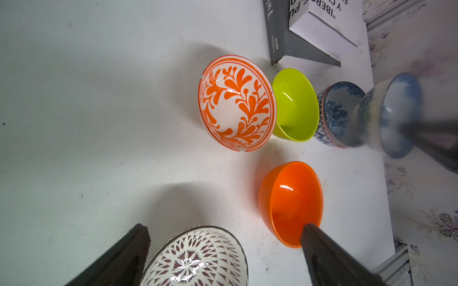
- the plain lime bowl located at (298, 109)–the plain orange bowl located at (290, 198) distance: 15 centimeters
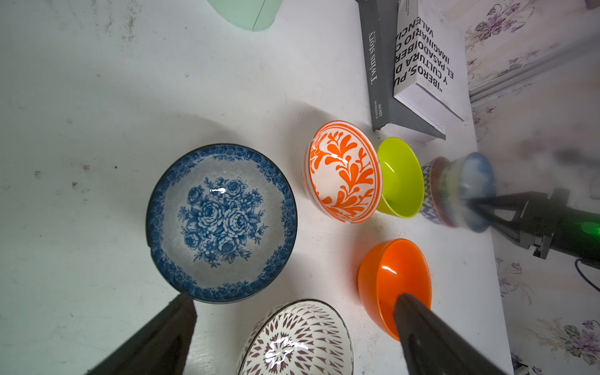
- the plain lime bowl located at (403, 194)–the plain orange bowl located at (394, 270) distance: 11 centimeters
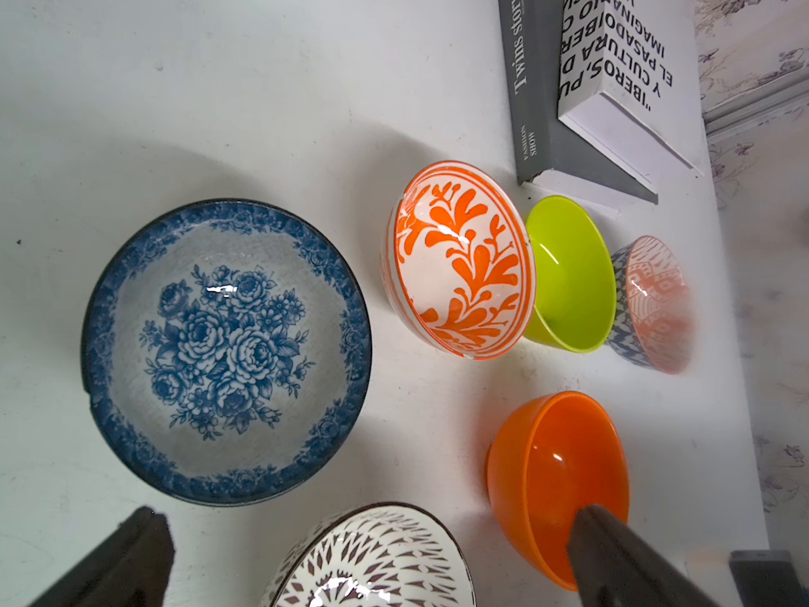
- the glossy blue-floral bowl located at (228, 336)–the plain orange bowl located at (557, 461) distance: 26 centimeters
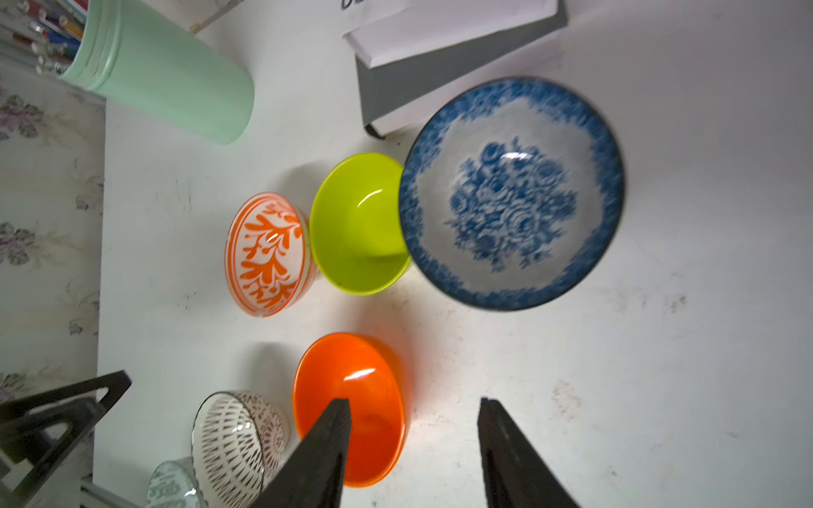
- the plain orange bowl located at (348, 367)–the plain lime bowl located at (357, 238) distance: 11 centimeters
